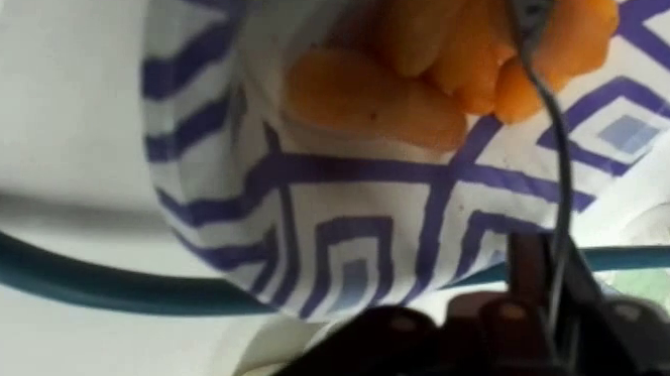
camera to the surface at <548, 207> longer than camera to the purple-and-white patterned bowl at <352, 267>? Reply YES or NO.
YES

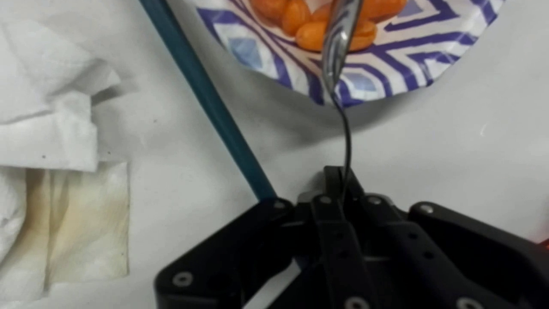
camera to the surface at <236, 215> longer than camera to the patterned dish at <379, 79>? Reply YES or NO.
YES

